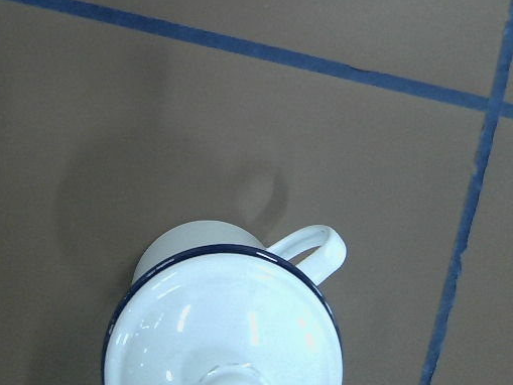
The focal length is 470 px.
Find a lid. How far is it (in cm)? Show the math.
Location: (225, 313)
Edge pixels: (114, 314), (332, 314)
Span in the image = 332 - 114 = 218 px
Real span: about 9.7 cm
Distance = focal length * real span / span in the image = 470 * 9.7 / 218 = 20.9 cm
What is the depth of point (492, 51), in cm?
31.0
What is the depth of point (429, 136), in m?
0.311
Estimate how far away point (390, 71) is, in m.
0.308
